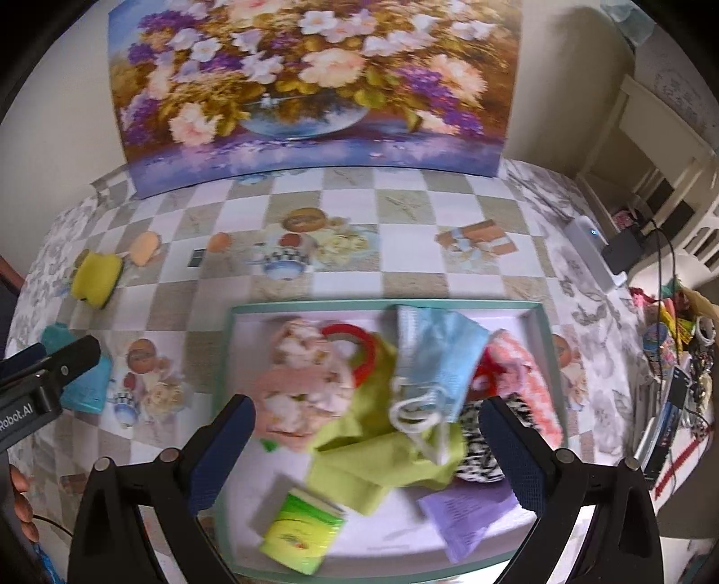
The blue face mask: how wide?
Looks like 2.2 in.
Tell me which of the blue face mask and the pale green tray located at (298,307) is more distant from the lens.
The more distant is the pale green tray.
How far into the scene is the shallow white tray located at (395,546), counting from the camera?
I'd estimate 6.6 in.
